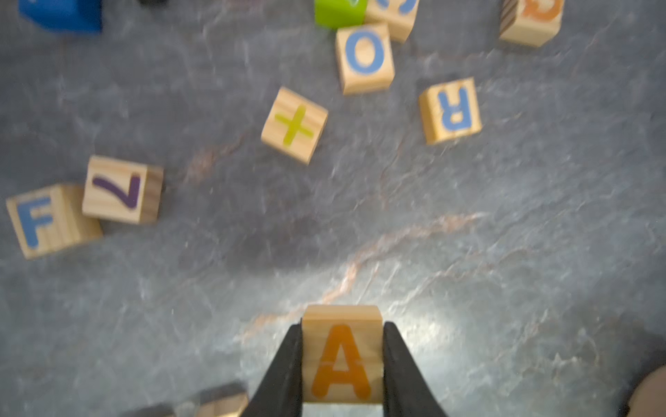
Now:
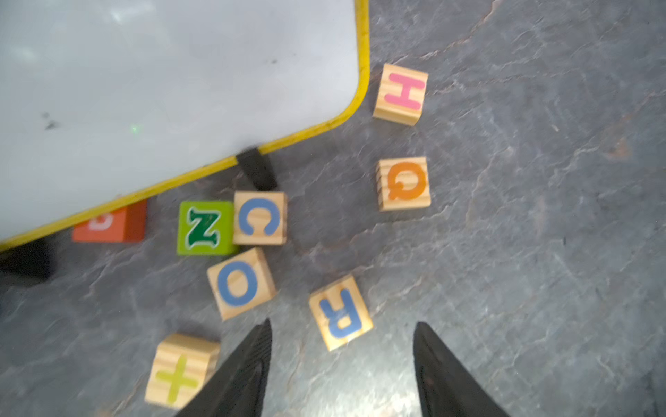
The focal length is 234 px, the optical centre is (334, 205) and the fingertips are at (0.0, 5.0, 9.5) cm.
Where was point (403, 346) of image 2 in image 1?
[490, 169]
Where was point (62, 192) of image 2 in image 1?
out of view
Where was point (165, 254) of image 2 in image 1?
[284, 17]
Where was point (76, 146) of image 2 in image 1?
out of view
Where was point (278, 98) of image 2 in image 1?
out of view
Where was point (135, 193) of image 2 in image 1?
out of view
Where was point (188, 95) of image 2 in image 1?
out of view
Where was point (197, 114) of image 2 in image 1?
out of view
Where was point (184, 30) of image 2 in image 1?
out of view
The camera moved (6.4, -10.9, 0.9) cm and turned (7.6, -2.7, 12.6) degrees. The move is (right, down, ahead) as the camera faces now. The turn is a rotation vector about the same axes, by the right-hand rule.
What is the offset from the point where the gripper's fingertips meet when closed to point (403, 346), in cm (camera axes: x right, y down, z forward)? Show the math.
In image 1: (490, 169)
Lens distortion: small
Corrected for the turn = (490, 169) rotated by (-7.6, 2.7, -12.6) degrees = (494, 165)
Shift in y = 165 − 346 = -181 px
Pixels from centre = 165 − 205 = -40 px
Depth = (focal length × move down − pixels from centre × move ahead) / shift = (234 × (-10.9) − (-40) × 0.9) / (-181) = (-2550.6 − (-36)) / (-181) = -2514.6 / (-181) = 13.9 cm
Right of the camera ≈ 4.1 cm
Down from the camera ≈ 7.9 cm
Offset = (right, down, depth) − fingertips = (4.1, 7.9, 13.9) − (0.0, 5.0, 9.5) = (4.1, 2.9, 4.4) cm
Between the fingers? no
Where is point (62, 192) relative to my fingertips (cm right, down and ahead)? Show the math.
In image 1: out of view, so can't triangulate
Depth by eye ≈ 12.1 cm
Right of the camera = (x − centre x) × depth / focal length = (62 − 334) × 12.1 / 234 = -14.1 cm
Down from the camera = (y − centre y) × depth / focal length = (192 − 205) × 12.1 / 234 = -0.7 cm
Offset = (right, down, depth) − fingertips = (-14.1, -0.7, 12.1) − (0.0, 5.0, 9.5) = (-14.1, -5.7, 2.6) cm
Between the fingers? no
